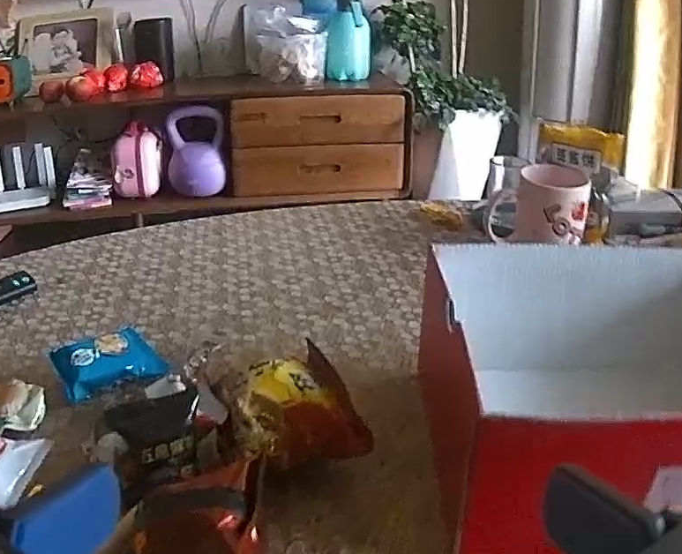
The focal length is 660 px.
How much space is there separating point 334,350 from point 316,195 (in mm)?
1445

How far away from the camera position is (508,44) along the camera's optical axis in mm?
2014

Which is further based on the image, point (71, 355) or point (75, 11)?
point (75, 11)

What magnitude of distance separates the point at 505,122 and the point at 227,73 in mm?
925

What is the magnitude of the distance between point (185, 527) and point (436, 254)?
25.6 centimetres

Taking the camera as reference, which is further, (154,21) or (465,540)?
(154,21)

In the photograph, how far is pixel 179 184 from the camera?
75.63 inches

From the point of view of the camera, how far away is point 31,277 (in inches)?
25.53

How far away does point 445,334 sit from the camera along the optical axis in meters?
0.403

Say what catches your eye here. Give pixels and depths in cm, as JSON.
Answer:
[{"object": "red box", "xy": [657, 455], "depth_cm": 29.3}]

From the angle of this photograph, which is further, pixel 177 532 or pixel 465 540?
pixel 465 540

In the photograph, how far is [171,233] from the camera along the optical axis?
804mm

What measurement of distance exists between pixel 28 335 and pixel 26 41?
5.857 feet

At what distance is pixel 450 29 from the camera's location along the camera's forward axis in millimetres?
1986

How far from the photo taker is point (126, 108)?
1.909 meters

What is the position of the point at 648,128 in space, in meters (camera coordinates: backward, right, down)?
(-1.767, 0.911, -0.451)

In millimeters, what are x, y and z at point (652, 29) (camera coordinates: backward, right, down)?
(-1658, 898, -728)

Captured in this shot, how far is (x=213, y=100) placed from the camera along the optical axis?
1849 mm
